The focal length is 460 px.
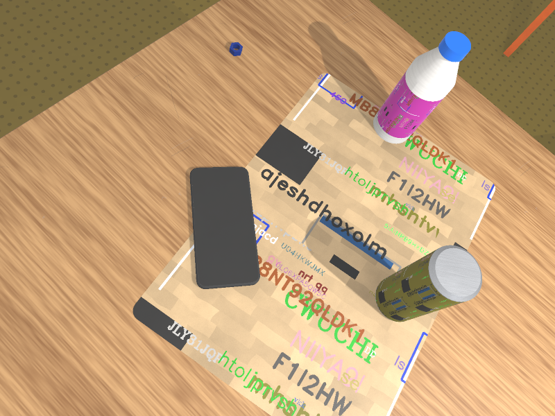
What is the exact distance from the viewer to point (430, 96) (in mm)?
522

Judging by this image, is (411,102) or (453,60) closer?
(453,60)

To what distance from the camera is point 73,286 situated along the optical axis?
473 mm

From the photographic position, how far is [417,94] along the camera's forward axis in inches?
20.76

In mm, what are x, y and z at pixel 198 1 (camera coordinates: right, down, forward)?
(-322, -846, 1863)

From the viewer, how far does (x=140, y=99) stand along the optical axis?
1.870 feet

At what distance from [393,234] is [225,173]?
220mm

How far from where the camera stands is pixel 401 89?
54.6 centimetres

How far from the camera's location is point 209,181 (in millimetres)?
537

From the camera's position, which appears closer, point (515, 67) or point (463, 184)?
point (463, 184)

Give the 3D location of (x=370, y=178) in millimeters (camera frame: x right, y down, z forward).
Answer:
(121, -38, 592)

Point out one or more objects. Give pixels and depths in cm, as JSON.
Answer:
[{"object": "nut", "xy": [237, 46], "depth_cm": 62.5}, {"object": "can", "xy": [429, 284], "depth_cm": 41.5}, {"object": "phone", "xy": [223, 228], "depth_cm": 51.9}, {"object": "bottle", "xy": [421, 89], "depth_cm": 51.8}]

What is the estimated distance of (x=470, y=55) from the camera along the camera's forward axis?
6.720ft

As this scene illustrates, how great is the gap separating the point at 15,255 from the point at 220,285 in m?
0.21

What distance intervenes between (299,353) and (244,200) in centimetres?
18.2

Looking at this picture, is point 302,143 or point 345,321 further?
point 302,143

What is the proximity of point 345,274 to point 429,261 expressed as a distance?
5.31 inches

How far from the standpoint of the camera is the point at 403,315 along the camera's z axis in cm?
49.0
